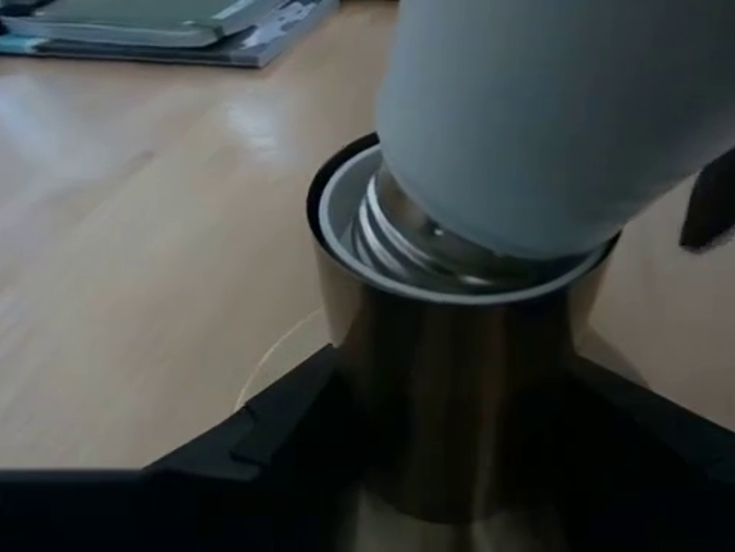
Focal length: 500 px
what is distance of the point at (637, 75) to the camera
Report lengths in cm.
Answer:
Roughly 4.2 cm.
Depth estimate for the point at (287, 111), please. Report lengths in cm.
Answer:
Roughly 26.5 cm.
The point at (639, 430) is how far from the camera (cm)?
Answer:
Roughly 6.5 cm.
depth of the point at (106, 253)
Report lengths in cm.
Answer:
Roughly 18.7 cm.
